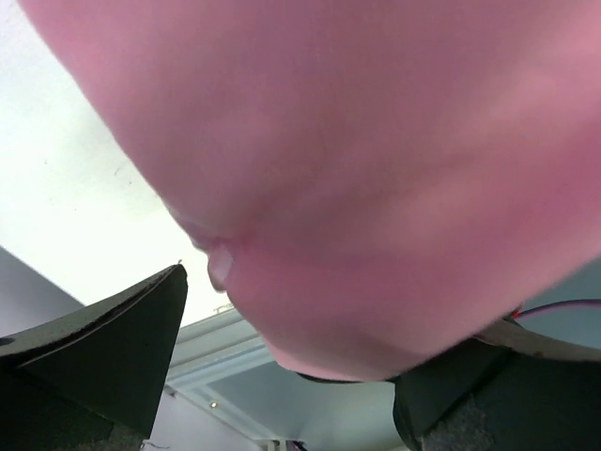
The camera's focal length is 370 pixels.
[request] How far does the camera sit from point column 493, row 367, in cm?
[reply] Close to 6.7 centimeters.
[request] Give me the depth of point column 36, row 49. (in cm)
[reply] Roughly 17.9 centimeters.
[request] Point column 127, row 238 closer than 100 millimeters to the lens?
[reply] no
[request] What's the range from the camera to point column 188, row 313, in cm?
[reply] Estimated at 31.7 centimeters.
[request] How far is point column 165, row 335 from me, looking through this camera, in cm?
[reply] Looks like 12.7 centimeters.
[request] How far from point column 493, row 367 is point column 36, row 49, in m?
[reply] About 0.229 meters, straight-line.
